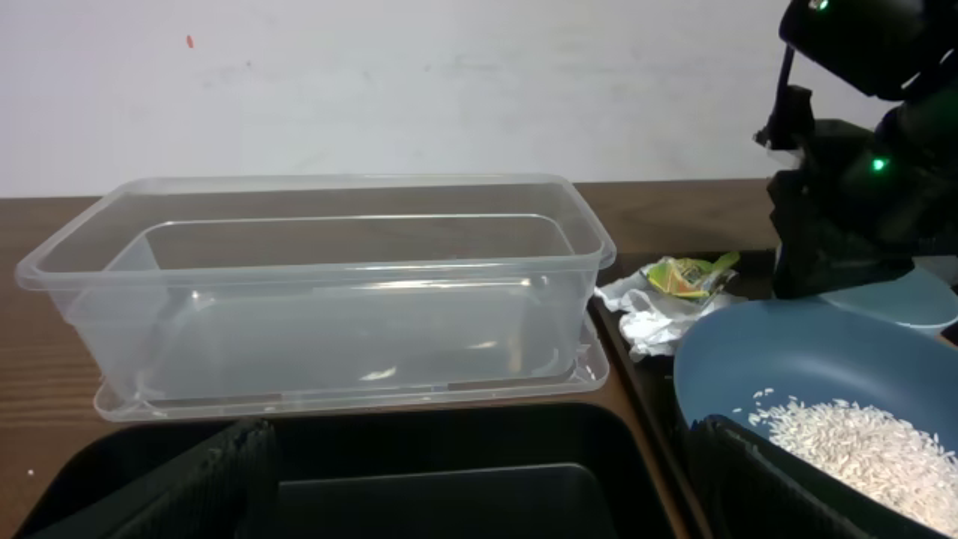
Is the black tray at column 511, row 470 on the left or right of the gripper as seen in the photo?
Right.
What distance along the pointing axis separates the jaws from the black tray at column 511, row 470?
Still 4.8 inches.
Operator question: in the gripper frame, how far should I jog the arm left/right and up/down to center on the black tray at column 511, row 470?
It's 0.6 inches to the right and 5.8 inches down.
